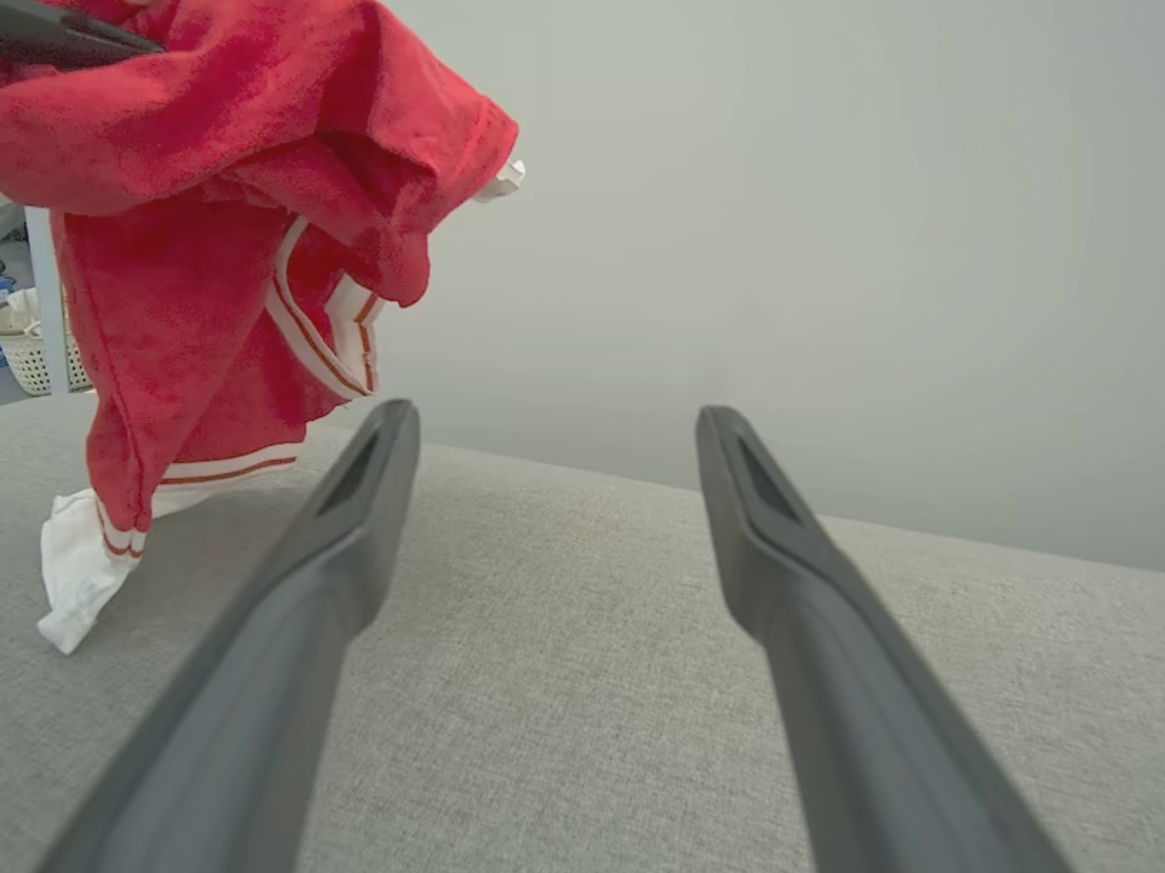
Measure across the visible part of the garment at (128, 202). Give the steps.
Real size ≈ 16.4 cm
Endpoints: (7, 61), (315, 420)
Size in pixels = √((315 − 7)² + (420 − 61)²) = 473 px
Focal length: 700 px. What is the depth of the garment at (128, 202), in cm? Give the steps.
Distance = focal length × real size ÷ size in pixels = 700 × 16.4 ÷ 473 = 24.3 cm
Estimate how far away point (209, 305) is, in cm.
24.7
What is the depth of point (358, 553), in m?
0.083
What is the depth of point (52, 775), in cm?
23.9
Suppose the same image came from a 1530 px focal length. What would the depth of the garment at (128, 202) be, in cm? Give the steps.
Distance = focal length × real size ÷ size in pixels = 1530 × 16.4 ÷ 473 = 53.0 cm
